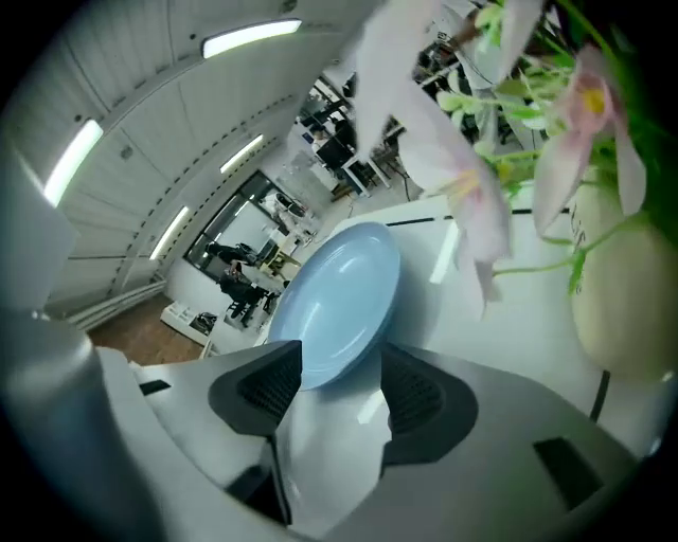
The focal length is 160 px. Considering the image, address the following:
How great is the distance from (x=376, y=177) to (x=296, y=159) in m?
2.889

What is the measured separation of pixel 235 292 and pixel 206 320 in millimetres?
1472

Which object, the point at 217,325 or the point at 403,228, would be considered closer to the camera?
the point at 403,228

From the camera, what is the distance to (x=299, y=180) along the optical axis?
459.8 centimetres

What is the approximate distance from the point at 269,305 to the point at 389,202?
9.640 feet

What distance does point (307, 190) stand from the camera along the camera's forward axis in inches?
187.21

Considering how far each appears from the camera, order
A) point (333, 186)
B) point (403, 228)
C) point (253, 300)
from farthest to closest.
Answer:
1. point (333, 186)
2. point (253, 300)
3. point (403, 228)

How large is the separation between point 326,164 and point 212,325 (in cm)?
430.0

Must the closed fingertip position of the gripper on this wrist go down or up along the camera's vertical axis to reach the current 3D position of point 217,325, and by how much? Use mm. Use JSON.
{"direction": "down", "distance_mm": 1379}

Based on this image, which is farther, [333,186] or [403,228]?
[333,186]

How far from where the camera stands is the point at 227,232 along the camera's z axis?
407.0 cm

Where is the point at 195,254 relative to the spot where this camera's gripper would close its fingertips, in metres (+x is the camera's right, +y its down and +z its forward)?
(-4.100, -0.340, 3.545)

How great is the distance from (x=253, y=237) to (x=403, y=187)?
166.51 inches

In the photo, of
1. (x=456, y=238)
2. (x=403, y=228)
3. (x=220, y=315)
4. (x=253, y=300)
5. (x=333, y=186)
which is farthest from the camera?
(x=333, y=186)

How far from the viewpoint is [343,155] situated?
2.444m

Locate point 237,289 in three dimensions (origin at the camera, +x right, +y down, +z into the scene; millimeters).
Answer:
(-1935, 470, 2724)

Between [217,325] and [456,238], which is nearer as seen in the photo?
[456,238]

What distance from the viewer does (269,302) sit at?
10.272ft

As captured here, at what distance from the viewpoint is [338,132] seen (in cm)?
218.5

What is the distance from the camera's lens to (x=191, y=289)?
3446 millimetres

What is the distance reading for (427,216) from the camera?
21.1 cm

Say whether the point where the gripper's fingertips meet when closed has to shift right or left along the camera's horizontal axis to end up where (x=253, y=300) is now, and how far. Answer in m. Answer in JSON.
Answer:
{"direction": "left", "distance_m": 1.669}

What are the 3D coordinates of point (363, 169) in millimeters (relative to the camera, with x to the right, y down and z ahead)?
(451, -1816, 2800)

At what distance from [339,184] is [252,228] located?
3141 mm

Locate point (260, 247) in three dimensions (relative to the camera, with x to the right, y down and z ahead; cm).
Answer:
(-244.2, -53.6, 458.8)

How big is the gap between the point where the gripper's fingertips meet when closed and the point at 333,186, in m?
5.701

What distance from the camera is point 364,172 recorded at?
2.952 meters
